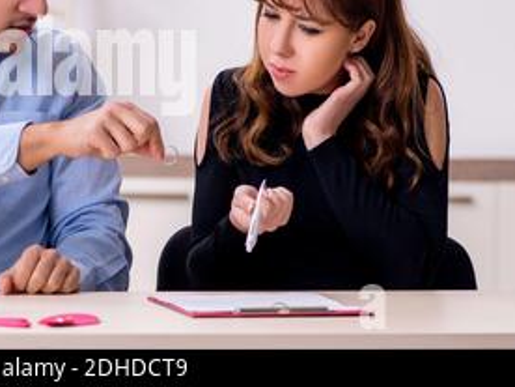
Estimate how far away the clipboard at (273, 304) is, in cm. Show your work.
Edge pixels: (156, 304), (359, 306)
Actual size ≈ 20.0 cm
Size in pixels = √((359 − 156)² + (306 − 304)²) = 203 px
Focal length ≈ 2660 px
Distance from the camera = focal length × actual size ÷ size in pixels = 2660 × 20.0 ÷ 203 = 262.1 cm
